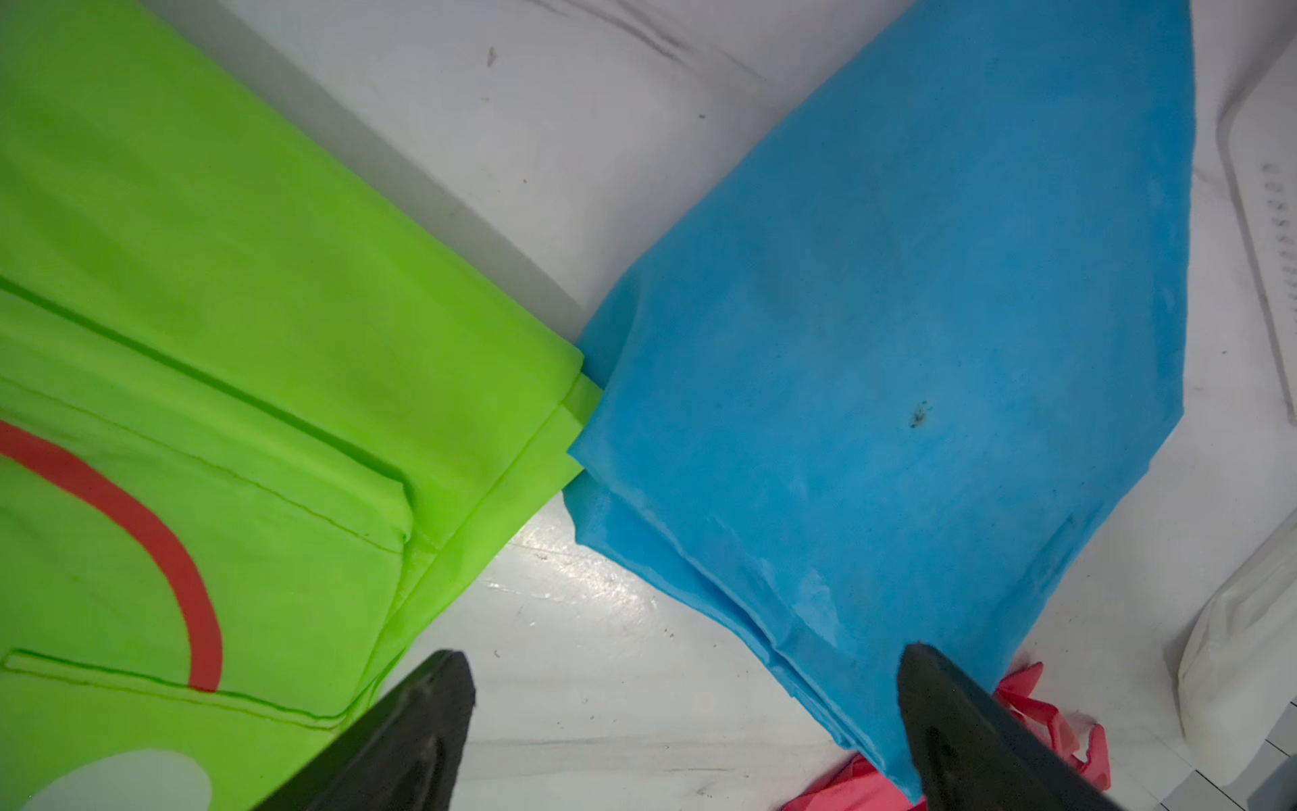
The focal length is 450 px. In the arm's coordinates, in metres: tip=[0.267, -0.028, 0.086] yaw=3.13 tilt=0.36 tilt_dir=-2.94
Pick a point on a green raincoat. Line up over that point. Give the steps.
Green raincoat: at (210, 282)
Going straight down, the gripper lands at: (600, 506)
Error right in the picture ≈ -0.079 m
Error up in the picture ≈ 0.070 m
Picture right, in the arm's axes = (cos(yaw), sin(yaw)) = (cos(3.13), sin(3.13)) = (-1.000, 0.012)
Picture up, in the arm's axes = (-sin(yaw), cos(yaw)) = (-0.012, -1.000)
Move = error right · picture right + error up · picture up = -0.079 · (-1.000, 0.012) + 0.070 · (-0.012, -1.000) = (0.078, -0.071) m
New position = tip + move = (0.267, -0.028) + (0.078, -0.071) = (0.345, -0.099) m
Length of the move = √(0.078² + (-0.071)²) = 0.105 m
Already lined up (within 0.02 m)? 0.105 ≥ 0.02, so no
